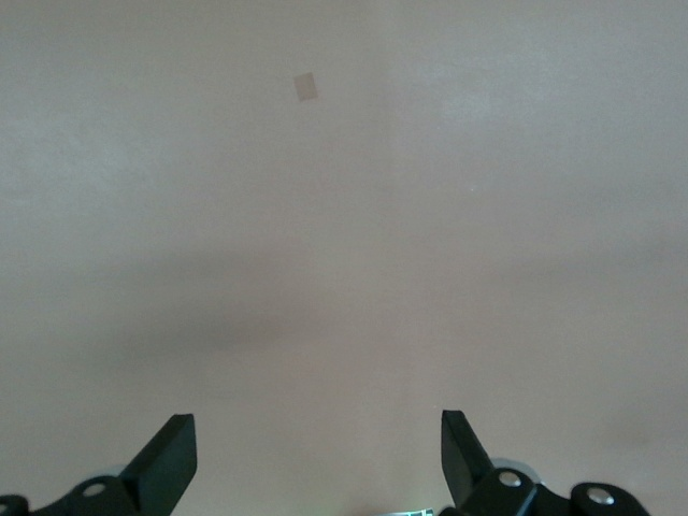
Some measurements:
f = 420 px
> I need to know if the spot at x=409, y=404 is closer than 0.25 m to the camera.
No
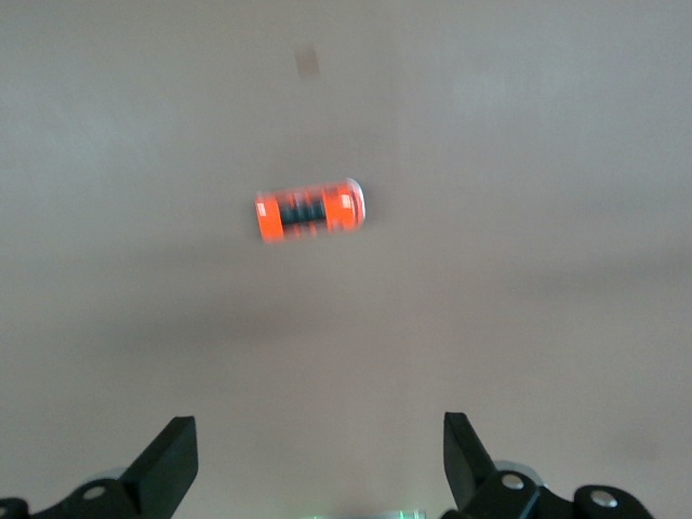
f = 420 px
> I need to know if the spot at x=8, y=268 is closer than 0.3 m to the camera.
No
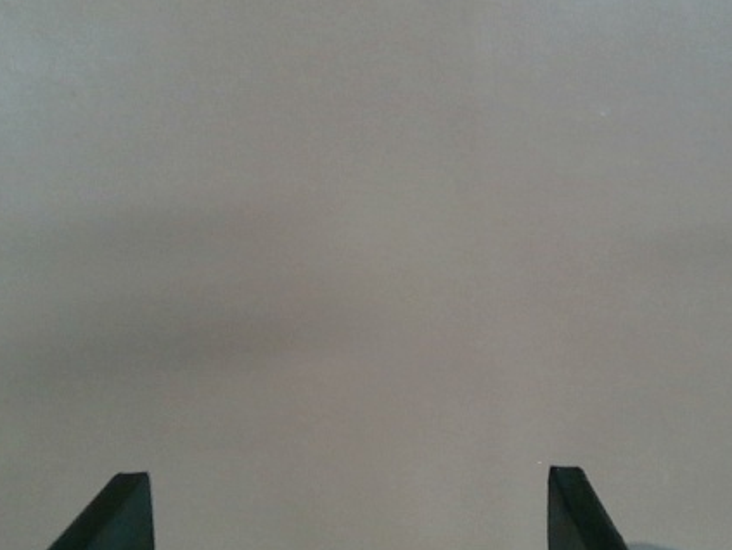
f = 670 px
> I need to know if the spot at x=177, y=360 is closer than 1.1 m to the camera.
Yes
